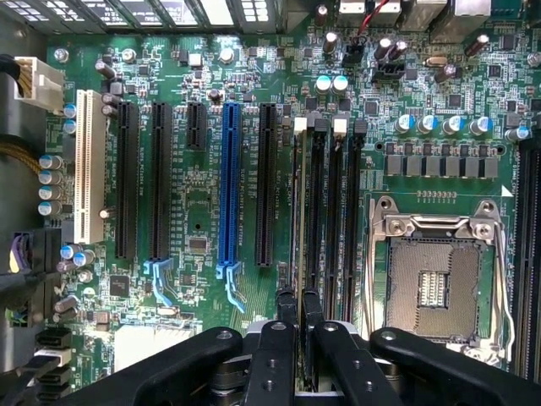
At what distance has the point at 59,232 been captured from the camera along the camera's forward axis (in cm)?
19.9

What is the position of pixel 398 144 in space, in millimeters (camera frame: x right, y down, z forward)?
(72, -35, 186)

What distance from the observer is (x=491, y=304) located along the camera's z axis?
184mm

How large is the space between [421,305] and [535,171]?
96 mm

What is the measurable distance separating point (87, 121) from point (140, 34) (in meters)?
0.061

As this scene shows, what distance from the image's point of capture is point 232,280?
182 mm

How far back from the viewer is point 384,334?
0.103 meters

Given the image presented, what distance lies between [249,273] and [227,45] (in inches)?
5.25

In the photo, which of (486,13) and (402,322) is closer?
(486,13)

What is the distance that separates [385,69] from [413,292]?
0.124m

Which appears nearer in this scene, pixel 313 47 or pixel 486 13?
pixel 486 13

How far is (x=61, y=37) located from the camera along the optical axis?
197mm

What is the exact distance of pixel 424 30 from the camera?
18.2 cm

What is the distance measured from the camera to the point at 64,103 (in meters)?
0.198

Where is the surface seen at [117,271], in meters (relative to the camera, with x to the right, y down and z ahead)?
(-0.092, 0.039, 0.200)

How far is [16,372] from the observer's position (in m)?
0.196

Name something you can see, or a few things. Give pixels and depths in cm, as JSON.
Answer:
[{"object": "open chip socket", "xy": [435, 280], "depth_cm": 18.5}, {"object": "ram", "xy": [300, 212], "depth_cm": 18.3}]
